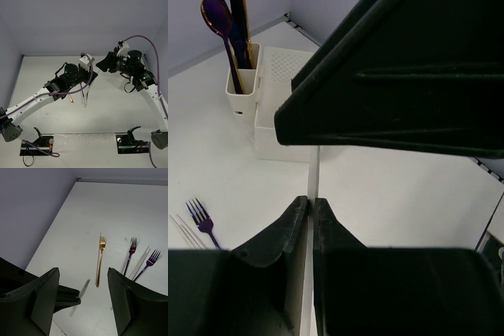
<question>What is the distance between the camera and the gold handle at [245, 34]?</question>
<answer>Approximately 453 millimetres</answer>
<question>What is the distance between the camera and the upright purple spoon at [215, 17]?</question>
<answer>Approximately 399 millimetres</answer>
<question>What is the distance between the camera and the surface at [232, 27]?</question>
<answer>Approximately 415 millimetres</answer>
